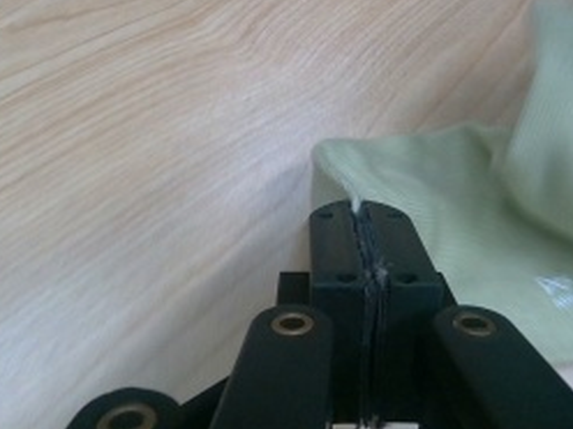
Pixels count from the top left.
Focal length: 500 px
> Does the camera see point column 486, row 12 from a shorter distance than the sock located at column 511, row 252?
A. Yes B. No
B. No
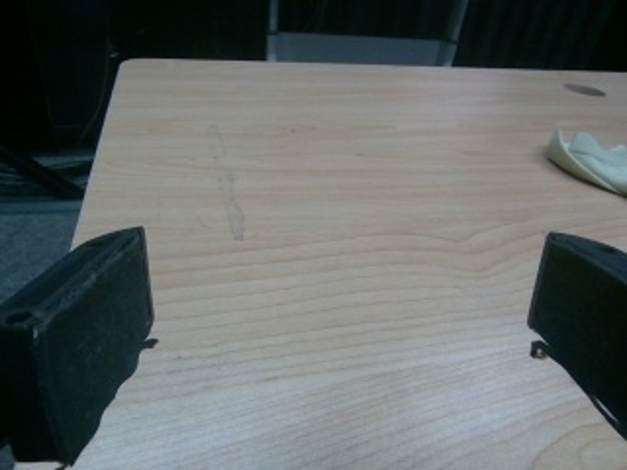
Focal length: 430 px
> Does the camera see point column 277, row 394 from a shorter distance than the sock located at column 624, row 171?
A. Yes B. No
A. Yes
